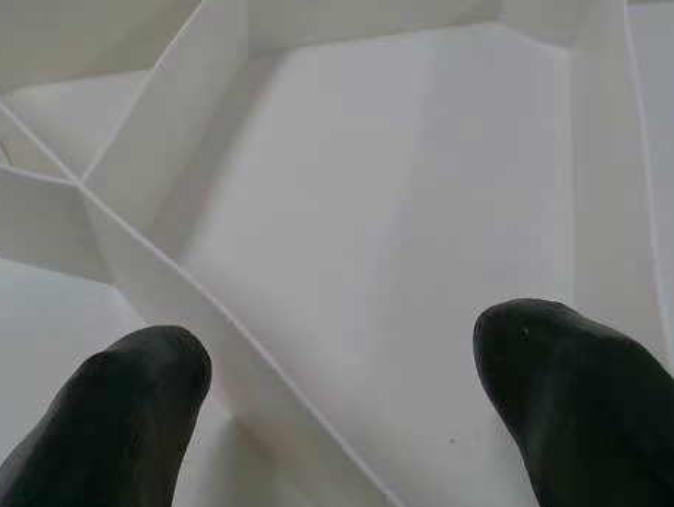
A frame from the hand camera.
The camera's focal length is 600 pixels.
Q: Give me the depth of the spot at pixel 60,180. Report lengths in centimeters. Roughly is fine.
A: about 11cm
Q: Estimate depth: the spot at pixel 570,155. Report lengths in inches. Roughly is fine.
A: about 7in
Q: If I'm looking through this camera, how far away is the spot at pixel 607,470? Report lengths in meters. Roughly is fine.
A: about 0.07m
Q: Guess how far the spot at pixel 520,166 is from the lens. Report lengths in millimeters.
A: about 182mm
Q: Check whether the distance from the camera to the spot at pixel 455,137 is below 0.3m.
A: yes
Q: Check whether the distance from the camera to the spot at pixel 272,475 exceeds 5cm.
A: yes
